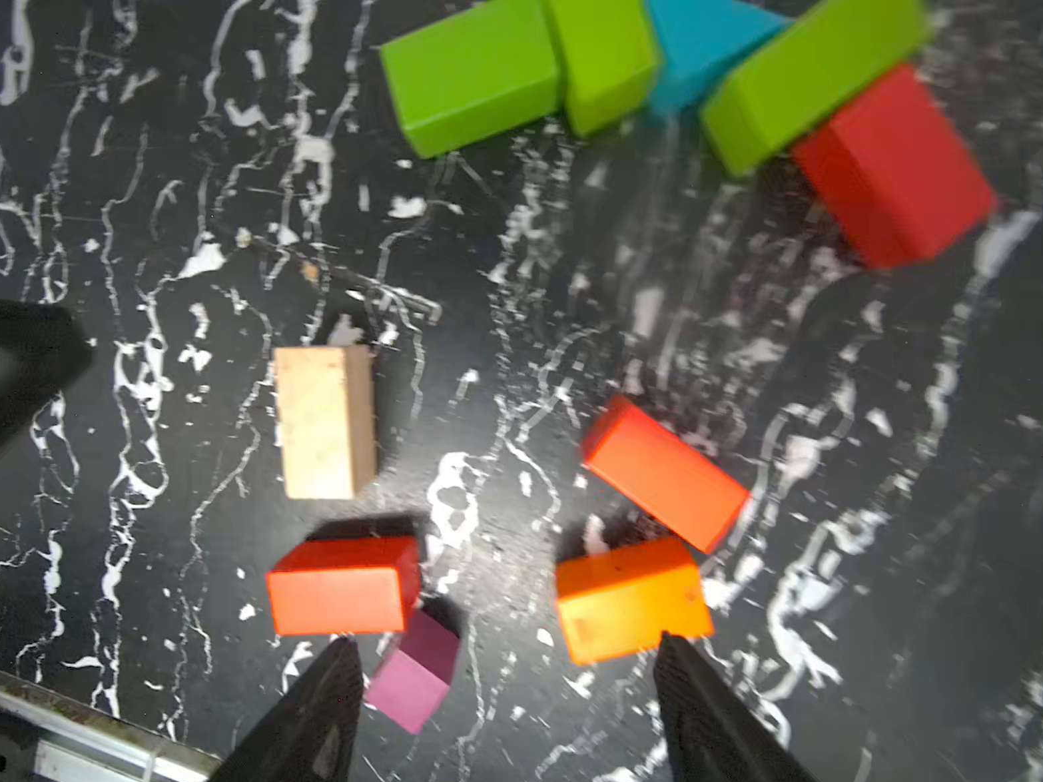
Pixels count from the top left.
depth of the red brick near (894, 167) = 15.5 centimeters
real distance the beige brick near (324, 421) to the teal triangle near (700, 48) = 18.7 centimeters
